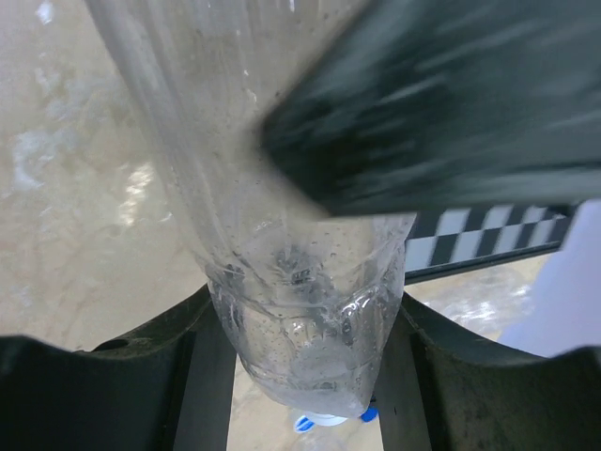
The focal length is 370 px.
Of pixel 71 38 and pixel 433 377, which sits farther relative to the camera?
pixel 71 38

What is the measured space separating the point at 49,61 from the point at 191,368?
192 millimetres

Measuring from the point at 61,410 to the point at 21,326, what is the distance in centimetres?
24.9

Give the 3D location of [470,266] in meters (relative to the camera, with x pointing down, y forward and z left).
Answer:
(0.039, 0.411, -0.181)

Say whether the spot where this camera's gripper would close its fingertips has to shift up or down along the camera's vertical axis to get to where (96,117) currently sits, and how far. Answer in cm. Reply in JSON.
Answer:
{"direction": "up", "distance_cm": 8.1}

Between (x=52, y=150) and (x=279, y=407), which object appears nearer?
(x=52, y=150)

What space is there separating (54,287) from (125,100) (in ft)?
0.410

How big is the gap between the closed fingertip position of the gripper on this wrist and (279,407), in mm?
290

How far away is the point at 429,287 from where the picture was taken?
0.423 meters

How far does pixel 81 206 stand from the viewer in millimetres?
218

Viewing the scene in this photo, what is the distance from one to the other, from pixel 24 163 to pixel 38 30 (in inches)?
2.67

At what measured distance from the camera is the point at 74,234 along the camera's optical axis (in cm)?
22.3

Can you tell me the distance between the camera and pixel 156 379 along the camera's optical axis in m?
0.055

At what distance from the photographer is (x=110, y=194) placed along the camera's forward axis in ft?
0.733

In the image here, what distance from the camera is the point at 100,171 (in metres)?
0.215

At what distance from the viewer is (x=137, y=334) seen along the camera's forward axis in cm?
8.2

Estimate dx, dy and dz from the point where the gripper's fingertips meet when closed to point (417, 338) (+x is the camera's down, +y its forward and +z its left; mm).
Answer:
(5, -70, -25)

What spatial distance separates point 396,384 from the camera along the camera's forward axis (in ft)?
0.287

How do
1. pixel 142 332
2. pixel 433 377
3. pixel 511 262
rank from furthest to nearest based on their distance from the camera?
pixel 511 262 > pixel 142 332 > pixel 433 377

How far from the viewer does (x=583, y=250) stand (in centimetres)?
53.8

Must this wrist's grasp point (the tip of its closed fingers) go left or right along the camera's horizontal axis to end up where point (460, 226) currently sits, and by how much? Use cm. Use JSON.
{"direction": "right", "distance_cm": 15.5}

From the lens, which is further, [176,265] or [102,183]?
[176,265]

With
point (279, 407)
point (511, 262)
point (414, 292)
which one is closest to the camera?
point (279, 407)

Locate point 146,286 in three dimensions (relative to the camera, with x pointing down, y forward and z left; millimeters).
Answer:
(39, 259, 114)

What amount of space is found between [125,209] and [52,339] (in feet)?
0.336

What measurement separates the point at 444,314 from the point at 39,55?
0.449 m

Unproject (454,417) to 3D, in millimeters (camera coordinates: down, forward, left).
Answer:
(30, 58, -23)
